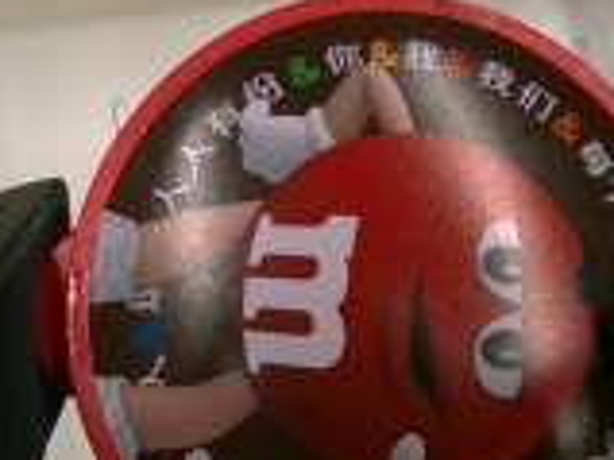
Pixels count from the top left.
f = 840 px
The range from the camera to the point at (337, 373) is 70 mm.
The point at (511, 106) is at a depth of 72 mm.
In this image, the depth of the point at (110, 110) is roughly 195 mm.
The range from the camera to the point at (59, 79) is 193 mm.
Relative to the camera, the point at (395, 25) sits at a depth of 71 mm.
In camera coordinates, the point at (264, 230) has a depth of 70 mm.
